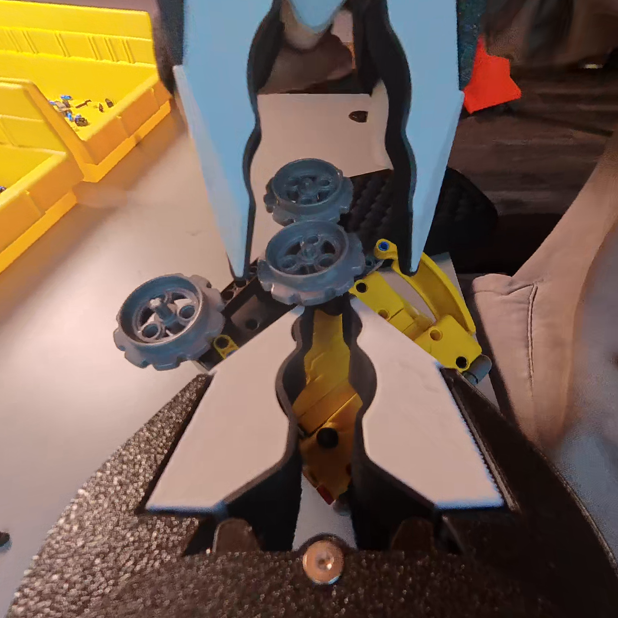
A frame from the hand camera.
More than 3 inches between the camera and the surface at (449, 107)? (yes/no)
yes
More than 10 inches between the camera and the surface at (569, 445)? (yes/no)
no
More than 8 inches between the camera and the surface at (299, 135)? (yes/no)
yes
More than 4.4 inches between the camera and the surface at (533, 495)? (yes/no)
no
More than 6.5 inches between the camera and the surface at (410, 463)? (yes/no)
no
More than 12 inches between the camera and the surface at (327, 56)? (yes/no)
no
